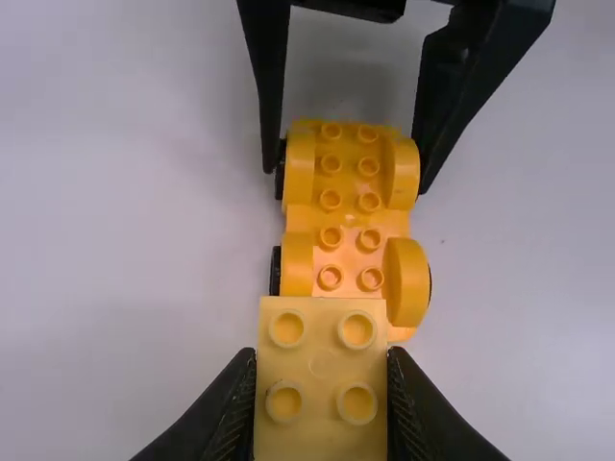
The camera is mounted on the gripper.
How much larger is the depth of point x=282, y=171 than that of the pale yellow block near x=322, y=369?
6.7 cm

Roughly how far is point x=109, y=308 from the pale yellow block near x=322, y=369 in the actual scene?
10.4 cm

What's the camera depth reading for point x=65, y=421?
13.6 cm

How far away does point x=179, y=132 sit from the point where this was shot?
17.8 cm

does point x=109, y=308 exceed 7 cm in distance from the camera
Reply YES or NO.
YES

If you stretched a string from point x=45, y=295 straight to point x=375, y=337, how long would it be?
13.5 cm

